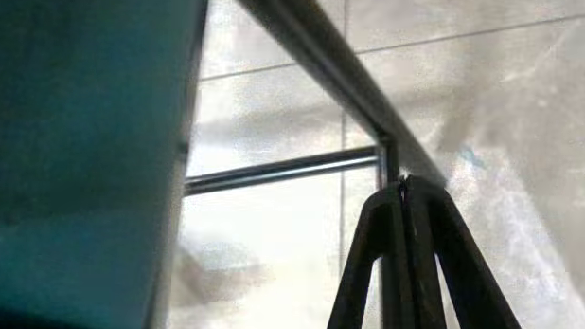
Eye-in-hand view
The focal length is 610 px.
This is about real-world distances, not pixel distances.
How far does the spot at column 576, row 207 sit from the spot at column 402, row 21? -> 340 mm
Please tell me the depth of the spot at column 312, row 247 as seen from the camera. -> 722 mm
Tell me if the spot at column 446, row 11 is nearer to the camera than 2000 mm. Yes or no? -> yes
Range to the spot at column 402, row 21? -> 819 mm
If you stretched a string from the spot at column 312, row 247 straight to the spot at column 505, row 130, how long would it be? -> 264 mm
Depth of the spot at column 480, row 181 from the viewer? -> 682 mm
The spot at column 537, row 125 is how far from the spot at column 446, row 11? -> 207 mm
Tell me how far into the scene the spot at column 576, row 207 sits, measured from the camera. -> 628 mm
